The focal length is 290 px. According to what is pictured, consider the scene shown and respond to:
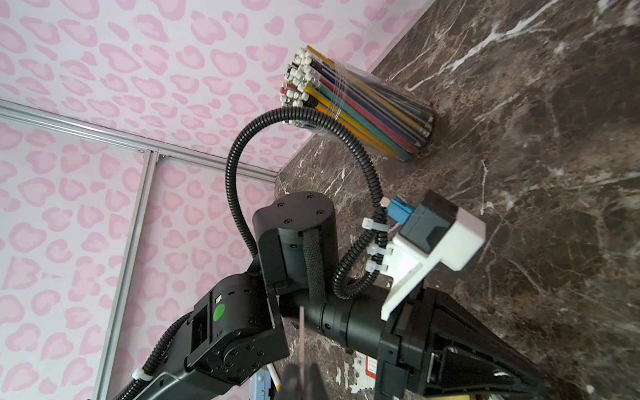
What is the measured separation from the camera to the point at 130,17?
0.513 meters

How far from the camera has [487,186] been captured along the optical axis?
309 mm

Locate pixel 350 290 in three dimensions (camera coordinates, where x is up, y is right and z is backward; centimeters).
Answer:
(-6.9, 2.4, -23.0)

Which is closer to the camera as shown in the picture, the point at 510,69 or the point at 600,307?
the point at 600,307

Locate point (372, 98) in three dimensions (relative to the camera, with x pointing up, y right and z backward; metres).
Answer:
(0.112, 0.061, -0.353)

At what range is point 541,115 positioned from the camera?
0.916 ft

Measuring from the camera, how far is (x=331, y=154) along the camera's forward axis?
2.098 ft

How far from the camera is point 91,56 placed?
587 mm

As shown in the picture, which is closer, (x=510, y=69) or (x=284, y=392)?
(x=284, y=392)

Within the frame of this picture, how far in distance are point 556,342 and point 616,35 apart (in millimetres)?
227

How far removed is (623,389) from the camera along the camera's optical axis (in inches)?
7.78

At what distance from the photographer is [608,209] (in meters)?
0.225

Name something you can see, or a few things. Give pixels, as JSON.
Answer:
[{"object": "key", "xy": [301, 336]}]

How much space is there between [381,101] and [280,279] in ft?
0.781

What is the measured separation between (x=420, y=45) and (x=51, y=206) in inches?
36.63

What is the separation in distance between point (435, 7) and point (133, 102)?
0.694 m

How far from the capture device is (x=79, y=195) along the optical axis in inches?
29.51

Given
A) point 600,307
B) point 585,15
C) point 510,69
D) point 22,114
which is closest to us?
point 600,307
